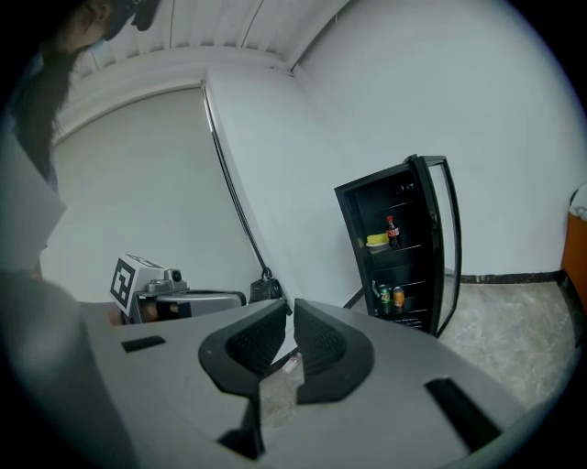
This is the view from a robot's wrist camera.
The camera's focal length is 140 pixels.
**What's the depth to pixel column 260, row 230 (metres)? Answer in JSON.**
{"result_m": 0.844}

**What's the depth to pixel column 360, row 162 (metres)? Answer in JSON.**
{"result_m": 1.131}

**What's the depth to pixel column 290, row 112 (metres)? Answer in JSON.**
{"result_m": 1.029}

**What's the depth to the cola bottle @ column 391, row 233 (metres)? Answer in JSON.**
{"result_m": 0.608}

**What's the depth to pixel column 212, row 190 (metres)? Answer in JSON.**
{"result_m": 0.902}

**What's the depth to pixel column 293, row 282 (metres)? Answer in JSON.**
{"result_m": 0.924}

